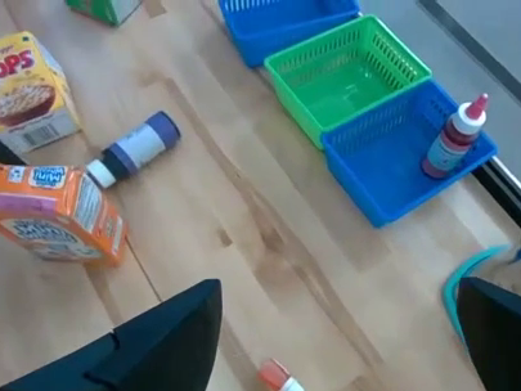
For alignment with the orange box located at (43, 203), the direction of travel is left.
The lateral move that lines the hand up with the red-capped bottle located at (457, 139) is 12.9cm right.
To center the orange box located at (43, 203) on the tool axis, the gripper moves 19.4cm left and 2.7cm down.
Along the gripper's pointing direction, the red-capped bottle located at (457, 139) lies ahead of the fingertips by 31.2cm.
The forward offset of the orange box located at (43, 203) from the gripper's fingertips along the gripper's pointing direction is 17.6cm.
